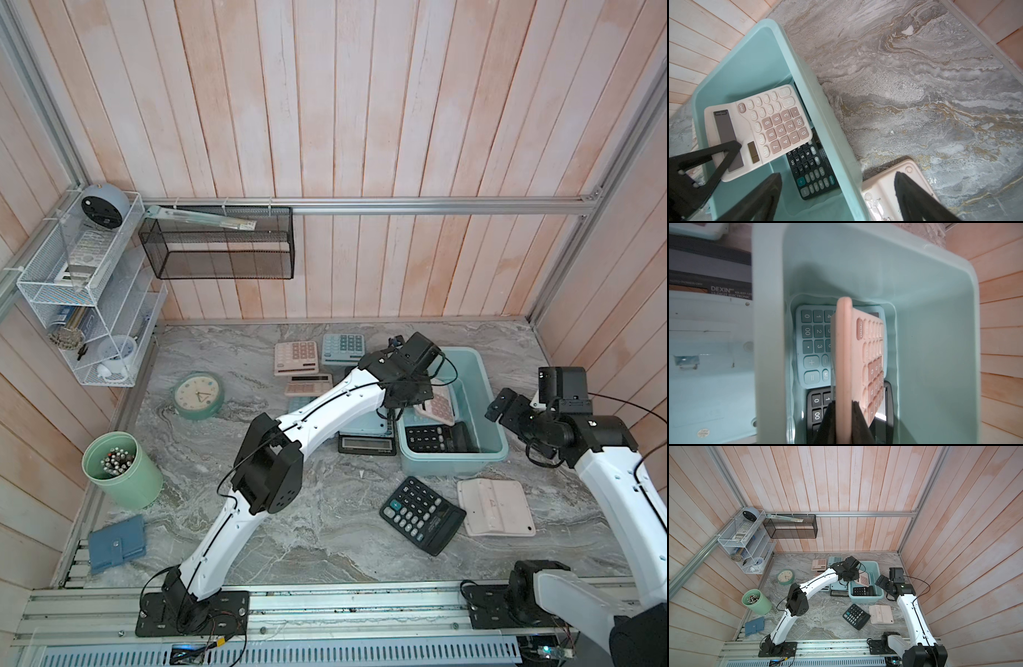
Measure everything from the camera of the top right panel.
[request] State whether the black calculator near x=810, y=166 appears left or right of the gripper. Reply in plain English.
[reply] Left, I think.
[request] how far forward must the claw go to be level with the black calculator near x=810, y=166
(in metres) Round it. Reply in plain English.
[reply] 0.12 m more.
